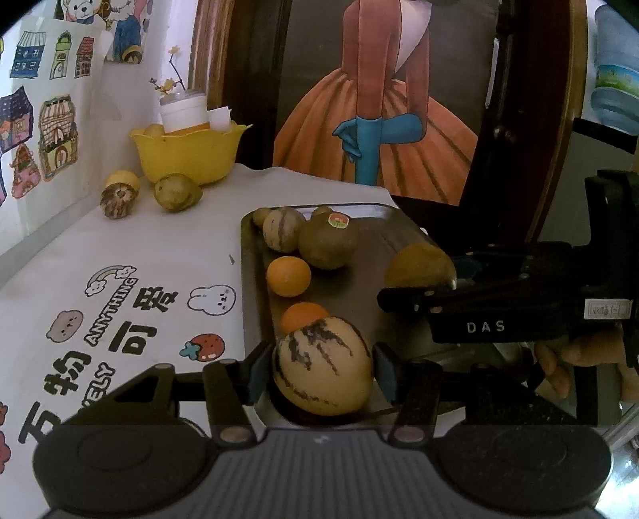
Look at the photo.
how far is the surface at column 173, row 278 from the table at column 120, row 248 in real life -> 9.9 centimeters.
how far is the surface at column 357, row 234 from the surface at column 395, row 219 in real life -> 12.2 centimeters.
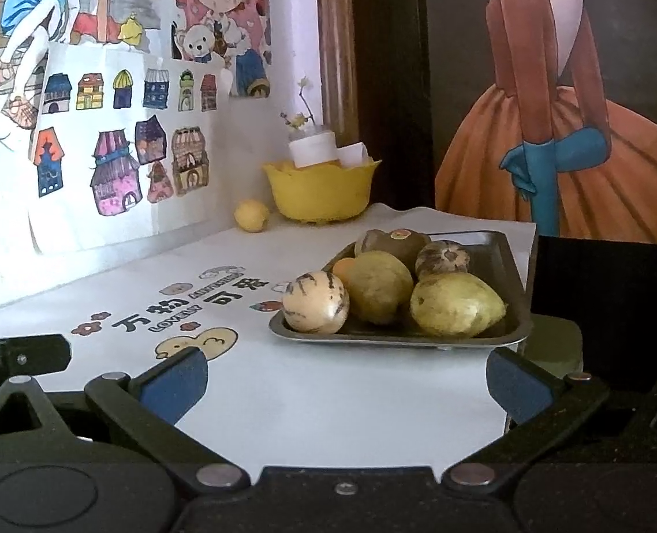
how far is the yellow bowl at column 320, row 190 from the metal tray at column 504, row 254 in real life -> 34.0 centimeters.
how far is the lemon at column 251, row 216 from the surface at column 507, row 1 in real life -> 73.3 centimeters.
